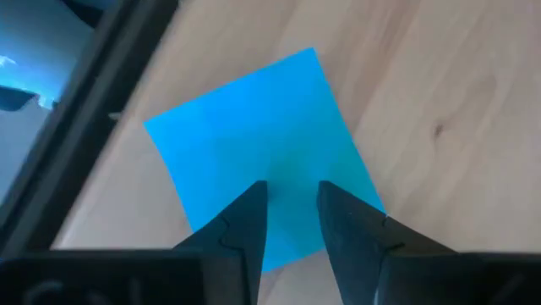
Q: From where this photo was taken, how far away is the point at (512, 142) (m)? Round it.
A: 0.10
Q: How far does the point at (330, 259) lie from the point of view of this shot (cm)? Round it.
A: 9
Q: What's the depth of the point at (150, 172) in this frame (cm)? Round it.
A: 11
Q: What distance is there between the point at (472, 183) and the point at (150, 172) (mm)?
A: 124
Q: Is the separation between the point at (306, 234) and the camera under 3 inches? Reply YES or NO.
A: NO.
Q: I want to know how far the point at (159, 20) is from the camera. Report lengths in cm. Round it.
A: 11
